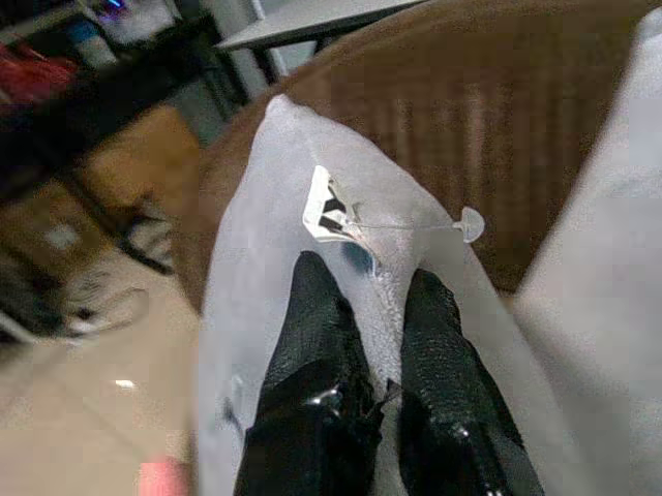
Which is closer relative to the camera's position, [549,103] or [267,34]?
[549,103]

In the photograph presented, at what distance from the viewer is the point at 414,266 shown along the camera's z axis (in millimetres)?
75

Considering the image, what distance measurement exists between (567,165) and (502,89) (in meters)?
0.12

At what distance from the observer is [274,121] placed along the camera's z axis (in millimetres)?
181

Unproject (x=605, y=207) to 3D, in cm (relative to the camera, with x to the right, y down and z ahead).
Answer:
(19.8, -2.7, 30.9)

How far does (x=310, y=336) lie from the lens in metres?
0.06

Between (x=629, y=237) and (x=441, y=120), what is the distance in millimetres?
326

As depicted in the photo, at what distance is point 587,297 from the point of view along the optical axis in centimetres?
30.9

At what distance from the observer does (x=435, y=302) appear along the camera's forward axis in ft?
0.23

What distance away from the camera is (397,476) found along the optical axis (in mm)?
63

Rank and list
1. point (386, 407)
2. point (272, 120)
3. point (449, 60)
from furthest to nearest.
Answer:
point (449, 60)
point (272, 120)
point (386, 407)

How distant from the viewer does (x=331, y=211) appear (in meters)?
0.08

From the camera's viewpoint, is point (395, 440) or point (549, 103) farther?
point (549, 103)

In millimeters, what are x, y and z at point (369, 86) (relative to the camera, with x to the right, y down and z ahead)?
(51, -226, 604)

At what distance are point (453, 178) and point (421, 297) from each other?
53.8 centimetres

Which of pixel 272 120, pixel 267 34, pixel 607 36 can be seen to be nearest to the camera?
pixel 272 120

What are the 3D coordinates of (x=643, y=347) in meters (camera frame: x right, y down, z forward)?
(0.199, 0.067, 0.273)

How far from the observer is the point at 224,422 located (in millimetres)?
145

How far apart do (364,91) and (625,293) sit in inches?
17.24

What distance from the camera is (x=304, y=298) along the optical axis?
7.1 centimetres

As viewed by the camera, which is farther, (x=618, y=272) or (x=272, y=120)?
(x=618, y=272)

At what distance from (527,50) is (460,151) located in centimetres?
13.6

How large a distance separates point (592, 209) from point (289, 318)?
0.33 metres
